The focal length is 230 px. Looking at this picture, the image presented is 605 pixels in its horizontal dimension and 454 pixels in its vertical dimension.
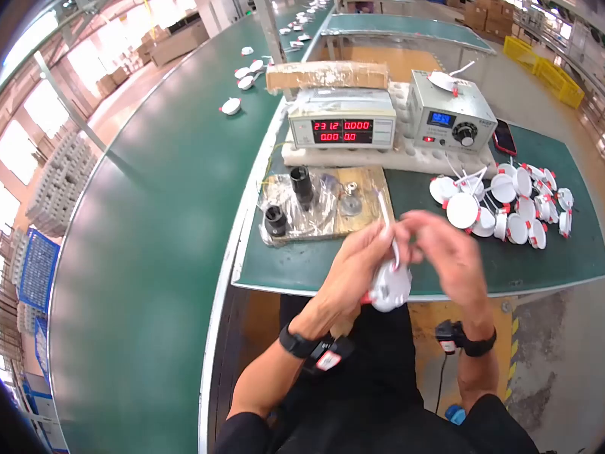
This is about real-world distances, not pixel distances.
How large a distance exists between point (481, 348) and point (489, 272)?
200 millimetres

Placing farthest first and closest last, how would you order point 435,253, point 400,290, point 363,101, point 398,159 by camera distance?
point 398,159 > point 363,101 > point 400,290 > point 435,253

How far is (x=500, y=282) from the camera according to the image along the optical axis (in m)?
0.35

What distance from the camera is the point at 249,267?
0.47m

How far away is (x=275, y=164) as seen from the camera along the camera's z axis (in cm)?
58.5

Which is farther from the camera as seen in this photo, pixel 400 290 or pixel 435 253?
pixel 400 290

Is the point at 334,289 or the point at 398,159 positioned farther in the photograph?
the point at 398,159

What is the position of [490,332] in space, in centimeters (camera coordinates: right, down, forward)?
(25.5, 15.0, 21.7)

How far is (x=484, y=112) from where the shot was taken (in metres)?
0.34

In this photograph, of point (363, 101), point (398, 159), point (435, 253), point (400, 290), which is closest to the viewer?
point (435, 253)

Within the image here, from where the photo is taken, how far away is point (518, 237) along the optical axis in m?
0.35

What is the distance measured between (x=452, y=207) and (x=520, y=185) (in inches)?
8.28

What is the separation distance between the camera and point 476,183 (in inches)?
15.78

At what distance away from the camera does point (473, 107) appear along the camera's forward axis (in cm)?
35.6

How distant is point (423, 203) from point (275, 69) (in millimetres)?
484

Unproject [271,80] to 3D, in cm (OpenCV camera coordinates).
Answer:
(-8.4, -36.3, 49.4)

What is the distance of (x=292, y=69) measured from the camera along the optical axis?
1.545 ft

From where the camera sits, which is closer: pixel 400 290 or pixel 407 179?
pixel 400 290

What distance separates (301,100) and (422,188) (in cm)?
33.6

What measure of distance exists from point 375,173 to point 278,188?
0.22m

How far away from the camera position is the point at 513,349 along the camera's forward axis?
2.562ft

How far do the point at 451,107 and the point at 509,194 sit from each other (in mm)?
256

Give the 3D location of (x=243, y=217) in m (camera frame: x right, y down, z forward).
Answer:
(-0.140, -0.023, 0.543)
